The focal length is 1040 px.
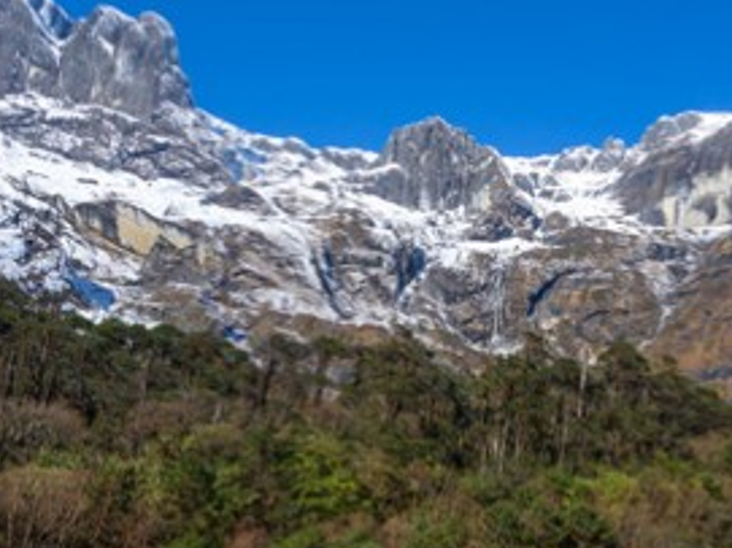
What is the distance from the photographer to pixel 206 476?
5265 centimetres

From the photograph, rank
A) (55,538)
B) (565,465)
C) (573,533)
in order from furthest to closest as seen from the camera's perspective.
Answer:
(565,465) > (573,533) > (55,538)

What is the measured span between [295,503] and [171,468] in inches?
255

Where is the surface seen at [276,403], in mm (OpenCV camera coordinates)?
(-6072, 9751, 80874)

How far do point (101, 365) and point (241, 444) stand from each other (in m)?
25.6

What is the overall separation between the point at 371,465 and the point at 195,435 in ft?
32.2

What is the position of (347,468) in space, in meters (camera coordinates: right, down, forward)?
(-0.57, 10.69, 58.51)

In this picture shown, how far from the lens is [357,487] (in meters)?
57.0

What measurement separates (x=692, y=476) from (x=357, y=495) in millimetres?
30156

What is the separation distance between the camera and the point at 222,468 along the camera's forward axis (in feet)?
177

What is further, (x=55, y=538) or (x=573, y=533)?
(x=573, y=533)

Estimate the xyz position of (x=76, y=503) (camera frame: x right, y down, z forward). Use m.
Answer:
(-12.15, 9.96, 48.03)

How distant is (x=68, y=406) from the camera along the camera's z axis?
69690mm

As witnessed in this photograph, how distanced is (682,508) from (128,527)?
1454 inches

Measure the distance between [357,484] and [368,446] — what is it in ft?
30.0

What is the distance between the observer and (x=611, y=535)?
2434 inches

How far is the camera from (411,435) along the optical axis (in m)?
72.5

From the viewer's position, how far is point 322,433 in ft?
213

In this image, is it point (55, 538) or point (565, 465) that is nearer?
point (55, 538)

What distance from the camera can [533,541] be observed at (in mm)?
53601

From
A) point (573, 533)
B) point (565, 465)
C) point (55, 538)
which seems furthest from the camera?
point (565, 465)

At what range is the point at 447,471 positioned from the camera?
67.0m
